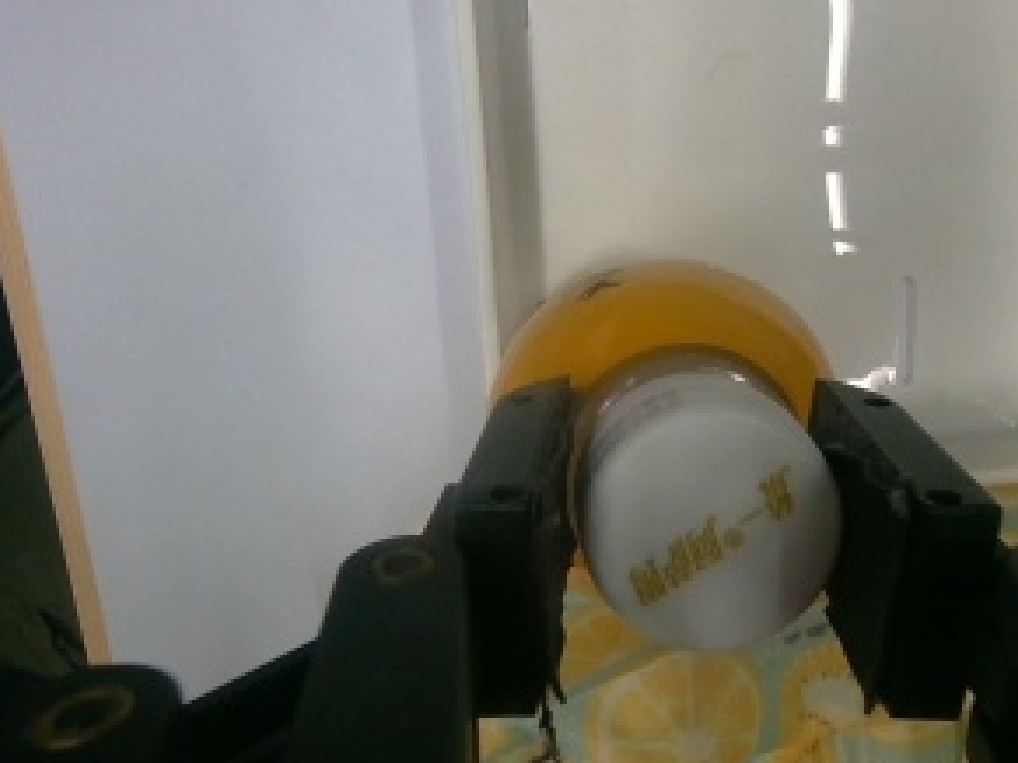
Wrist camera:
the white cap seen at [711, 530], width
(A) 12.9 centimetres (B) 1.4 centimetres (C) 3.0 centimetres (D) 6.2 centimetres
C
